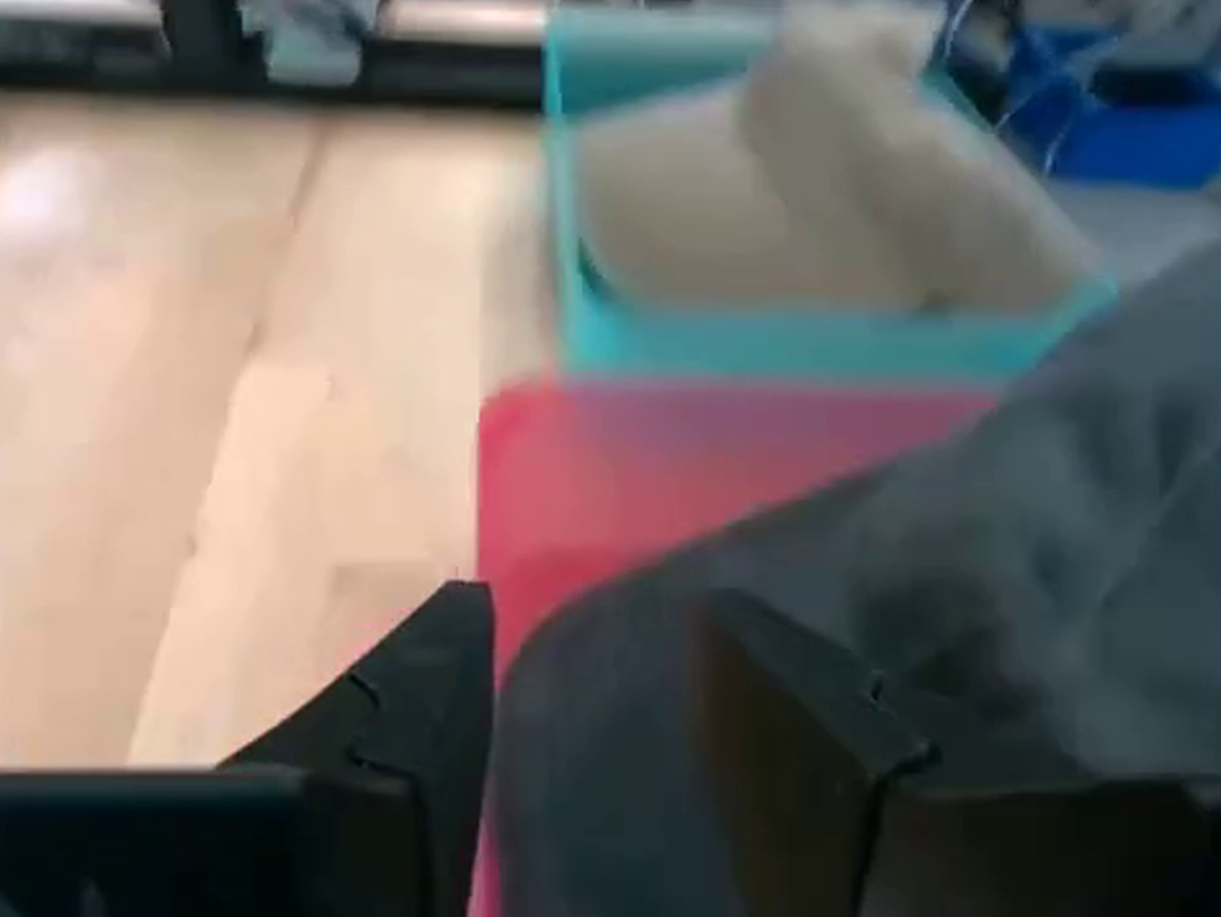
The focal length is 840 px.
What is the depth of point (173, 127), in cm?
45.4
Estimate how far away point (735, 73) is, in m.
0.416
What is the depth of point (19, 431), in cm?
29.9
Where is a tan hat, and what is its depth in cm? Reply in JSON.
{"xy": [794, 184], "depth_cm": 32.0}
